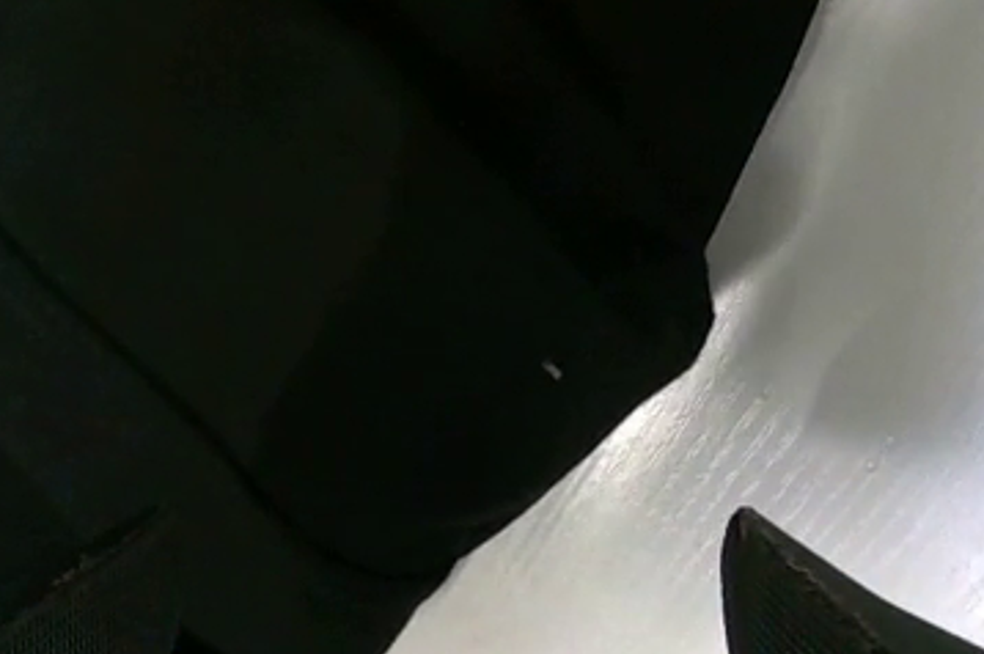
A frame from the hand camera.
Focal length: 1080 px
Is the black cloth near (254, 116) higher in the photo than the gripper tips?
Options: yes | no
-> yes
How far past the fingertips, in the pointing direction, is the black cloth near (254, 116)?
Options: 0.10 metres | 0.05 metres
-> 0.05 metres
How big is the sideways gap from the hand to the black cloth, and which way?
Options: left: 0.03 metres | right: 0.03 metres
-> left: 0.03 metres
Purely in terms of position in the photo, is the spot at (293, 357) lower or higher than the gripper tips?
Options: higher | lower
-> higher
